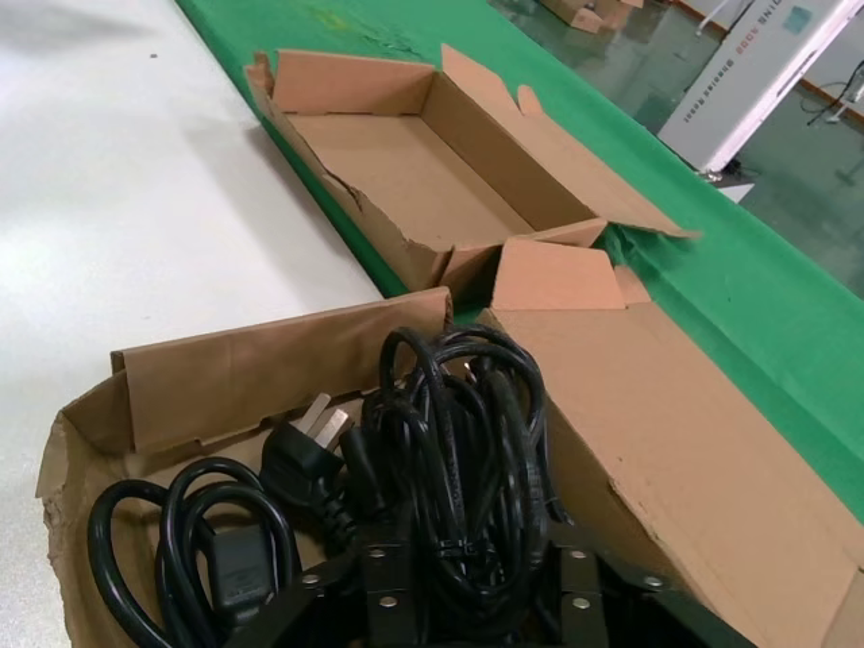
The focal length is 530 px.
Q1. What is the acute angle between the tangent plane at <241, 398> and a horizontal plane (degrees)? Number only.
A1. 72

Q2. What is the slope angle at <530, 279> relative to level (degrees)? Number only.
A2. 42

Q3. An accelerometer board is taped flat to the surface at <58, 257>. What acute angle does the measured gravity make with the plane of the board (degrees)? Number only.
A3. 90

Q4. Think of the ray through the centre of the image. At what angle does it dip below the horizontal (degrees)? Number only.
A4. 43

